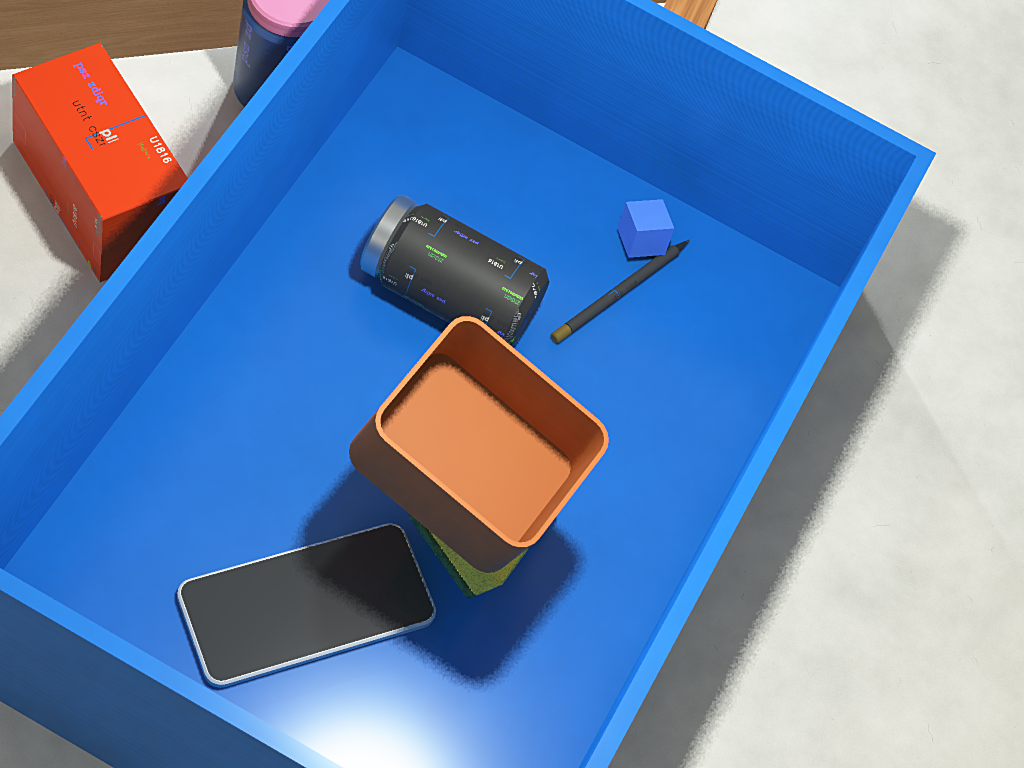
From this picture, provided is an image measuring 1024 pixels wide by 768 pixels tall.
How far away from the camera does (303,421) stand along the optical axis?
4.889ft

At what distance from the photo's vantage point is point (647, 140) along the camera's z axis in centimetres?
160.8

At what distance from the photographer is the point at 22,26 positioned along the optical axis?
2630 millimetres

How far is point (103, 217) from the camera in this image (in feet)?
4.762

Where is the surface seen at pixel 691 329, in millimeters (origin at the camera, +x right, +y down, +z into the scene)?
(129, -39, 1586)

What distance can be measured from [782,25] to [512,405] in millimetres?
506

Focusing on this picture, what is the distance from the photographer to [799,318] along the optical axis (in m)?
1.608

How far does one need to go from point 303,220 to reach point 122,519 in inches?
10.60

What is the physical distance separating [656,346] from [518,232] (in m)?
0.132

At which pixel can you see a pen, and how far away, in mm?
(616, 293), 1579 mm

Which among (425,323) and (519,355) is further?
(425,323)

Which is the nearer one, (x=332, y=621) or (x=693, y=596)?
(x=693, y=596)

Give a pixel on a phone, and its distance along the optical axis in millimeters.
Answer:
(305, 604), 1415 millimeters

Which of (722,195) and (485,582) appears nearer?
(485,582)

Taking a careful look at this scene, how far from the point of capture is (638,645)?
4.769 ft

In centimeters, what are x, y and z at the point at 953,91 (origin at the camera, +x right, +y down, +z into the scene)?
(35.1, -23.2, 174.9)

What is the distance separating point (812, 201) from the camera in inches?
61.89

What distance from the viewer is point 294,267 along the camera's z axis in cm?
155.0

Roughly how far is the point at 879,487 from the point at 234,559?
45.8cm
